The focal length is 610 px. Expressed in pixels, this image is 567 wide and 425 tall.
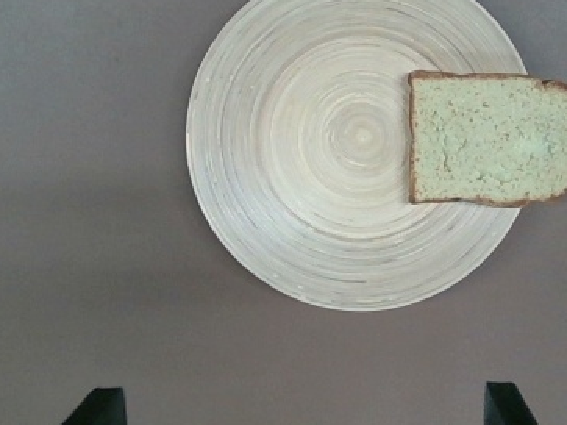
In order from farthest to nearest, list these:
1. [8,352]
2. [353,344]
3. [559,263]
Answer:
[8,352], [353,344], [559,263]

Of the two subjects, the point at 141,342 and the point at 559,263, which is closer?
the point at 559,263

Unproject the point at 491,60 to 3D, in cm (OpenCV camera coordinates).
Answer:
(17.6, -12.9, 49.1)

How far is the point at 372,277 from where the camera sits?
21.73 inches

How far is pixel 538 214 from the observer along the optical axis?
54.6 centimetres

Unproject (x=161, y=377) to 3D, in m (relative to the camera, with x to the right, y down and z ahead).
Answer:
(-0.118, 0.162, 0.627)

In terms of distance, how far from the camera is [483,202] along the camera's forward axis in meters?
0.50

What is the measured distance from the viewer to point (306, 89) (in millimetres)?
536

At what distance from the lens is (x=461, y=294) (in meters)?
0.57

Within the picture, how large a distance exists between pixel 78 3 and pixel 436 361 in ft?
1.55

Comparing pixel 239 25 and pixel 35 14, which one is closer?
pixel 239 25

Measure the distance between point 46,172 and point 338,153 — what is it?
10.87 inches

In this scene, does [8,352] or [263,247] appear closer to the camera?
[263,247]

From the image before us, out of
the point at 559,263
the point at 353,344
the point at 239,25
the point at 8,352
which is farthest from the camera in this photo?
the point at 8,352

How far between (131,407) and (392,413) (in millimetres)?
261

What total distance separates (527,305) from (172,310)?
0.34 m

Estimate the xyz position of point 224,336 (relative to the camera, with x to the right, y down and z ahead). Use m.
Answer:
(-0.056, 0.120, 0.611)

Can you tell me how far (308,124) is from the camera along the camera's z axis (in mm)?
545

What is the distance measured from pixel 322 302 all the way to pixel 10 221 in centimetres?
31.0

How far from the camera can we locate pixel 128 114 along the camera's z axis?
572 mm

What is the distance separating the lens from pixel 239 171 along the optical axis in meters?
0.55

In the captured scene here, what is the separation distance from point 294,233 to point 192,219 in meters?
0.10

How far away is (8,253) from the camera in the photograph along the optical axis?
2.020 feet
